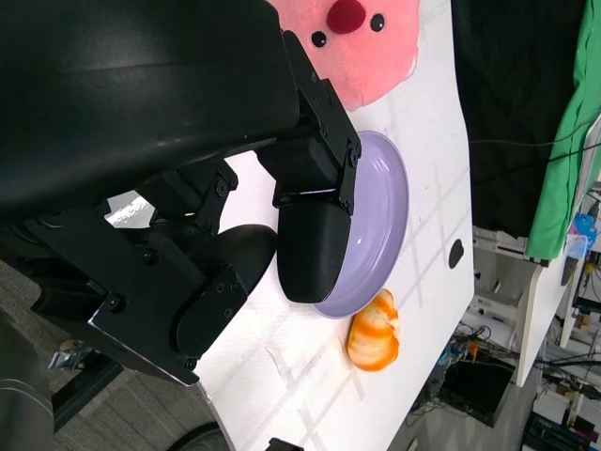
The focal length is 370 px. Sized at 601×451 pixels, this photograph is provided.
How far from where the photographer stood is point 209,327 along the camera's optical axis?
0.099 metres

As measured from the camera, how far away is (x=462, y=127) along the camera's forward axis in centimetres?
61.6

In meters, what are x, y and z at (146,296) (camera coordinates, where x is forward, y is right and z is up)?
(0.083, -0.036, -0.016)

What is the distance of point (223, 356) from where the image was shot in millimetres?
335

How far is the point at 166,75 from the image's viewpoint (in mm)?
64

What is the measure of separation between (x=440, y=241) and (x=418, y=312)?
131 mm

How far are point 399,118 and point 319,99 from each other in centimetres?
37.1

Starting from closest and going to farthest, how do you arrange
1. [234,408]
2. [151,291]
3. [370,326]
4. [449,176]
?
[151,291]
[234,408]
[370,326]
[449,176]

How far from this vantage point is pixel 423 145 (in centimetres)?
52.7

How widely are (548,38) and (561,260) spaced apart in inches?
36.42

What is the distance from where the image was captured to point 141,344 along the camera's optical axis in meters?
0.081

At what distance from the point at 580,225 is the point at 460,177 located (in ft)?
3.075

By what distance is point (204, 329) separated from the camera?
9.7 centimetres

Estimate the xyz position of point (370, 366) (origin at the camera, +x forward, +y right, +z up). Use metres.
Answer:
(0.480, 0.083, -0.183)

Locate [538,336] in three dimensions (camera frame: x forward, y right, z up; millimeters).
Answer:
(1443, 911, -436)

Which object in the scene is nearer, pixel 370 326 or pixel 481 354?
pixel 370 326

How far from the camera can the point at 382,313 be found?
499mm

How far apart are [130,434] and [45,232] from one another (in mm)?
1238

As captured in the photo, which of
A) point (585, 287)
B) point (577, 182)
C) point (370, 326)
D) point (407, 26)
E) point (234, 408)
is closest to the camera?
point (407, 26)

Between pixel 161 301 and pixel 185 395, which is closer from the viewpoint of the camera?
pixel 161 301

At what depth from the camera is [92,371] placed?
909 millimetres

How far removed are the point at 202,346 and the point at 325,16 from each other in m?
0.208

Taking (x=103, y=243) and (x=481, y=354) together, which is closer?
(x=103, y=243)
